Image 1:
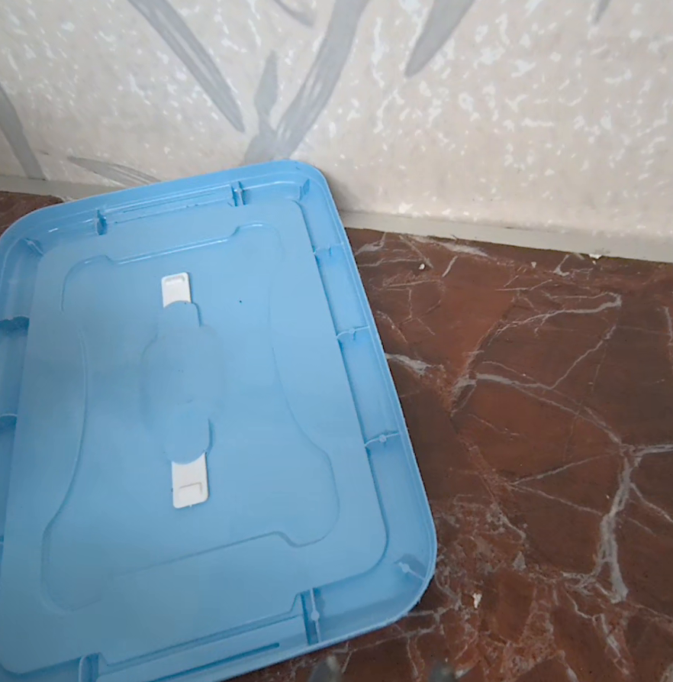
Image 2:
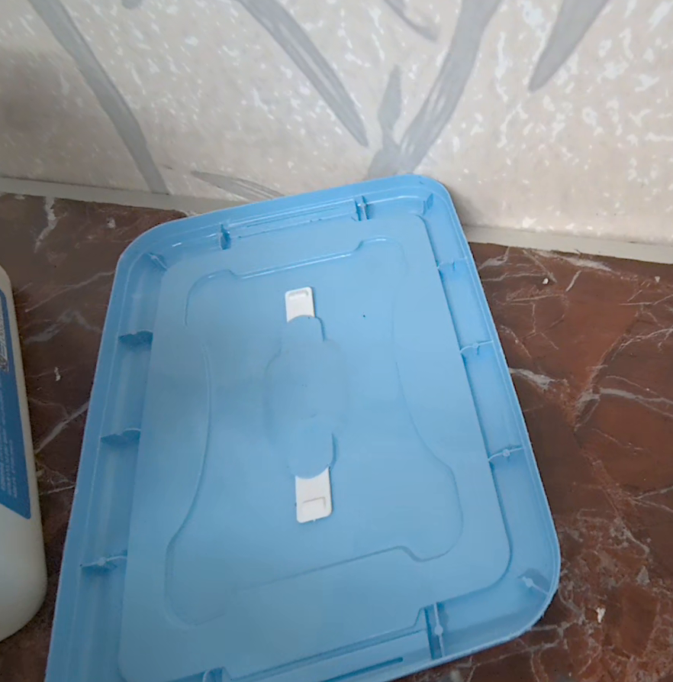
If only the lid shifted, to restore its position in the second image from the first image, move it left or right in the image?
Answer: Right.
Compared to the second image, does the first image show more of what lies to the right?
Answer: Yes.
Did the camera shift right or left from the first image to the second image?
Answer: Left.
